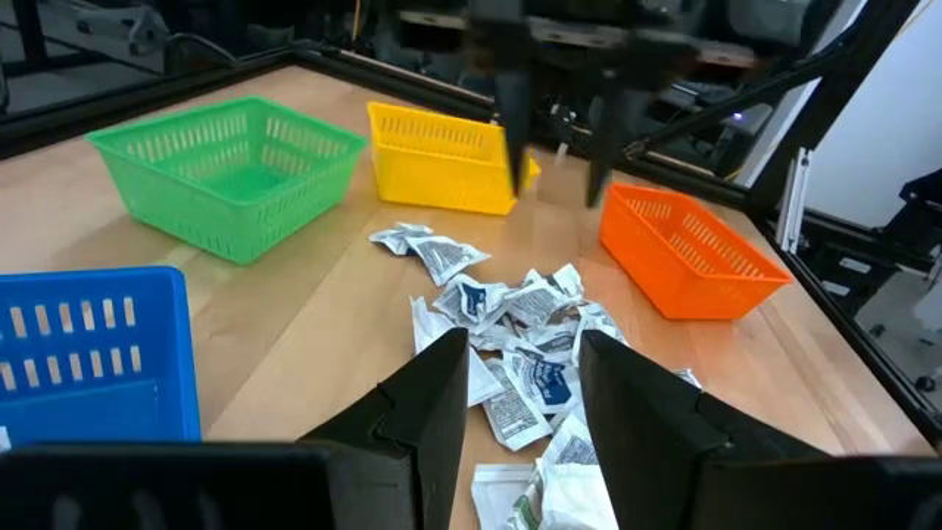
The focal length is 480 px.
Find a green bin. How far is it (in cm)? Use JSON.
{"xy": [230, 170], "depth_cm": 39.7}
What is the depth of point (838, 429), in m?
0.34
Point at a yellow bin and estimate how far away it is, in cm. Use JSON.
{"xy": [468, 184], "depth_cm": 42.9}
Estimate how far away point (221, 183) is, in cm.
38.5
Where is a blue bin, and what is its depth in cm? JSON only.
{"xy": [96, 345], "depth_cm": 20.1}
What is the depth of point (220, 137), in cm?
38.8
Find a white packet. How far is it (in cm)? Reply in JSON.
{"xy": [515, 418], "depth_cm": 25.1}
